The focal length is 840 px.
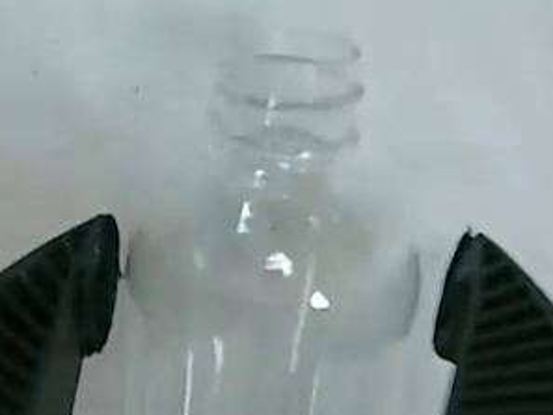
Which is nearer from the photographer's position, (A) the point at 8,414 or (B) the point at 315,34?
(A) the point at 8,414

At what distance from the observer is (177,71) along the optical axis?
14.6 cm

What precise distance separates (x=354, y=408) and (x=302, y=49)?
6.6 cm

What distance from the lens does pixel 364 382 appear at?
15.7 centimetres

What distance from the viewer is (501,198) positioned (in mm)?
153

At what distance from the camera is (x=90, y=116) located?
14.8 centimetres

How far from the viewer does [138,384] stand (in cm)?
15.9

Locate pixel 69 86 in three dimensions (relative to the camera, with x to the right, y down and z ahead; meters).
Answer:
(-0.037, -0.022, 0.147)

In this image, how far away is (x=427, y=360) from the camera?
6.16 inches

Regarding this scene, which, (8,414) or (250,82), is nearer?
(8,414)

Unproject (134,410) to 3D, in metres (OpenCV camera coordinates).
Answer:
(-0.027, 0.039, 0.161)

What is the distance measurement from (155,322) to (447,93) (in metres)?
0.066

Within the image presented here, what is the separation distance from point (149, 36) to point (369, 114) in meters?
0.041

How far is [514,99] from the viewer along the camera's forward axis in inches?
5.82

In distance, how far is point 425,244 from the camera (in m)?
0.153

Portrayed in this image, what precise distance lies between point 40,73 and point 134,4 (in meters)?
0.021
